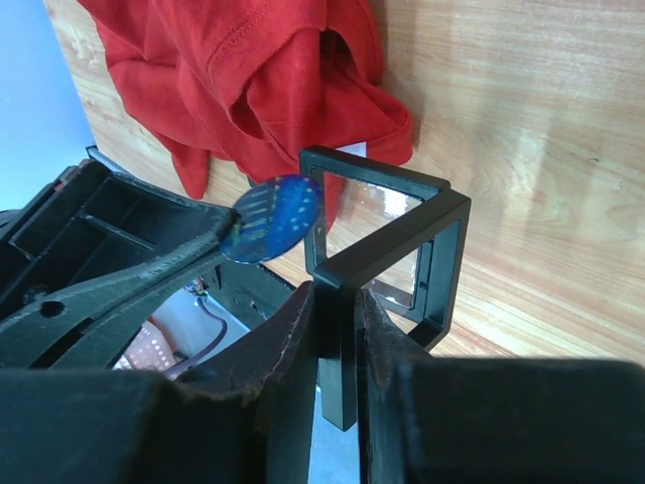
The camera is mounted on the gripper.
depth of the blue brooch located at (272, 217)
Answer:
6 in
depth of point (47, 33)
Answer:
26 in
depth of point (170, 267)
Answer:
7 in
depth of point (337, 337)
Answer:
5 in
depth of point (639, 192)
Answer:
6 in
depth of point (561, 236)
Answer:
8 in
